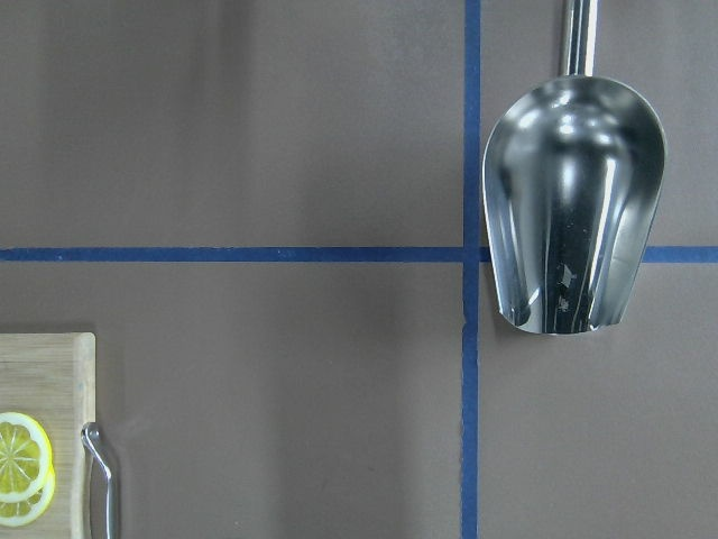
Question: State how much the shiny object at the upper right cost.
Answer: I can't tell its cost from the photo.

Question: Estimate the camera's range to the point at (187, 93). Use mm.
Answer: 365 millimetres

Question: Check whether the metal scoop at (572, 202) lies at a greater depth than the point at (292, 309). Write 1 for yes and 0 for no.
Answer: 0

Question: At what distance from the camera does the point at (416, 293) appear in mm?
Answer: 338 millimetres

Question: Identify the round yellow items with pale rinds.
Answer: They are lemon slices.

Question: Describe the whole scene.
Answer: A gray-brown surface is divided by crossing blue lines. A shiny metal scoop lies at the upper right, and a wooden board with lemon slices sits at the lower left edge. A thin metal handle rests beside the board.

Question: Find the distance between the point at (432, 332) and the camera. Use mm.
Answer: 336 millimetres

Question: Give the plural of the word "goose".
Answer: Geese

